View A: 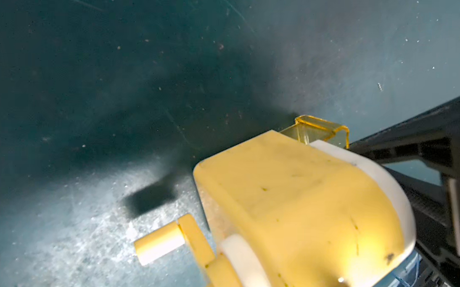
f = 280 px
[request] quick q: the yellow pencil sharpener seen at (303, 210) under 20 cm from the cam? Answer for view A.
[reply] yes
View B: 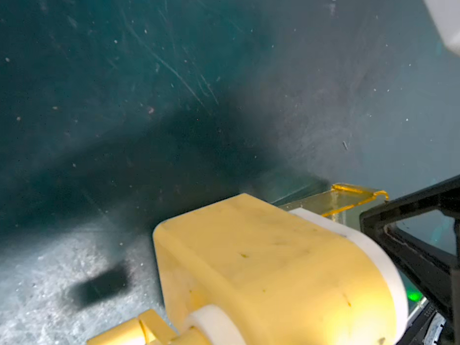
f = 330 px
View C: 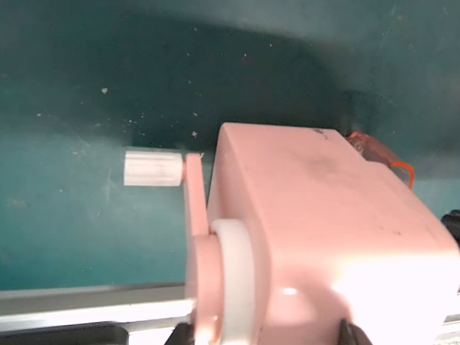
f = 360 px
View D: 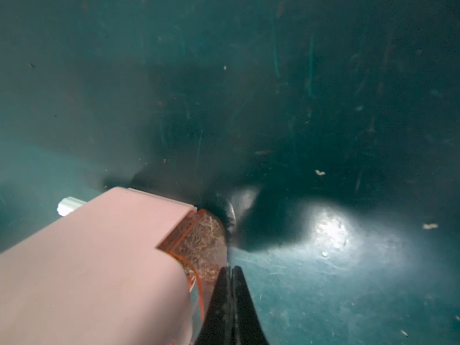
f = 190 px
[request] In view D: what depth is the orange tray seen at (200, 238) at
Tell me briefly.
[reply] Depth: 9.0 cm.
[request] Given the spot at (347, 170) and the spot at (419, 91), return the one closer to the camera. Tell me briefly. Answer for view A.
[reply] That would be the spot at (347, 170).
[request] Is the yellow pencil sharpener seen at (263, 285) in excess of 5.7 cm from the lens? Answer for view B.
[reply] yes
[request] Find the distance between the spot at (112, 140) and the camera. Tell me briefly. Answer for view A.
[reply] Its depth is about 12.8 cm.
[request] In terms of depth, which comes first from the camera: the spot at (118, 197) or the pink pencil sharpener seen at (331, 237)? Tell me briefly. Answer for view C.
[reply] I'd say the pink pencil sharpener seen at (331, 237).
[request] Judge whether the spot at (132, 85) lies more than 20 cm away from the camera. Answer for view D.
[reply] no
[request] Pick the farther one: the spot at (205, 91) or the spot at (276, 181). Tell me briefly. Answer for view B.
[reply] The spot at (276, 181), I'd say.
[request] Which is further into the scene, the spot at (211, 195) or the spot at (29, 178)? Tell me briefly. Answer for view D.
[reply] Probably the spot at (29, 178).
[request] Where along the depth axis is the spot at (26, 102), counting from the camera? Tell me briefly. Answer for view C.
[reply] It's 12.3 cm away.
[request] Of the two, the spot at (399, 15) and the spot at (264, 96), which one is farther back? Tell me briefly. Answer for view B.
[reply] My answer is the spot at (399, 15).
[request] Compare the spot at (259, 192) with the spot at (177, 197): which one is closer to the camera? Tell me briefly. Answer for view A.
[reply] Looks like the spot at (259, 192).
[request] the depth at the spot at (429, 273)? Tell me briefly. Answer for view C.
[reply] I'd say 9.0 cm.
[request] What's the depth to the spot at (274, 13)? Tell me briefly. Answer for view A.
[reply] About 14.2 cm from the camera.
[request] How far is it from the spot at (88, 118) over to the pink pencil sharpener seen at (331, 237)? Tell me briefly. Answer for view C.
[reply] About 9.1 cm, straight-line.
